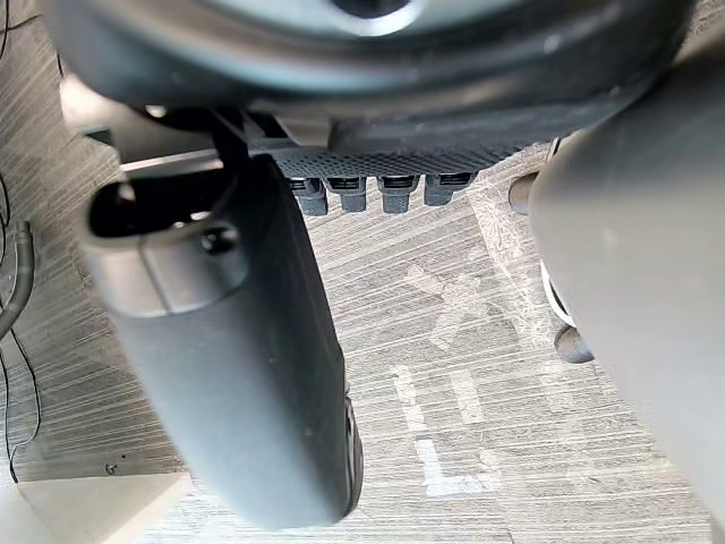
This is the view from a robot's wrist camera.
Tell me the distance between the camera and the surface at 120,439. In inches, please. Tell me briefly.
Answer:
42.9 inches, roughly.
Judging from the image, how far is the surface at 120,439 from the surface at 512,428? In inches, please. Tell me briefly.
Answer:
Estimated: 46.0 inches.
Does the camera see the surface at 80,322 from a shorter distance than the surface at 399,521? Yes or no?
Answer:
no
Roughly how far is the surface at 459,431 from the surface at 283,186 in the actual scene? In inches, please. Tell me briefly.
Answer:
Around 28.0 inches, point to point.
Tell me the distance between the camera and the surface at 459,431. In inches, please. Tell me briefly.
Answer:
Approximately 26.4 inches.
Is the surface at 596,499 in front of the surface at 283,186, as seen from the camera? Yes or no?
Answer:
no
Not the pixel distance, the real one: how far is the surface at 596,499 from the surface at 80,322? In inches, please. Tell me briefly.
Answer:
Around 53.8 inches, point to point.
